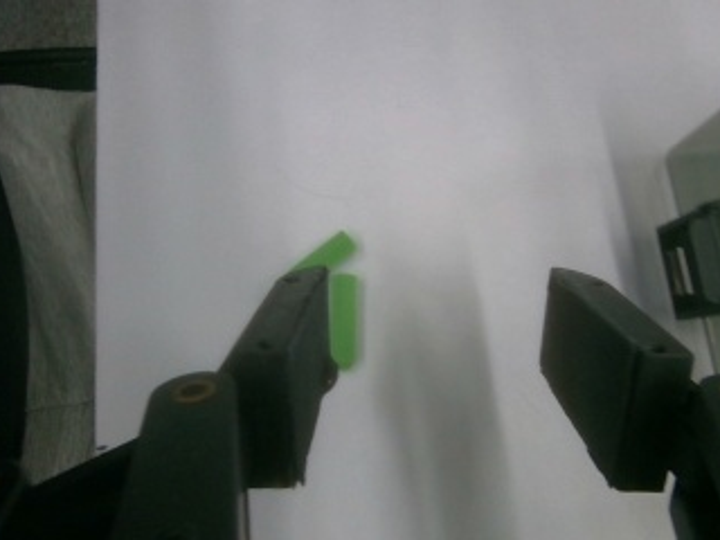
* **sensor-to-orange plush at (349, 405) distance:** not in view
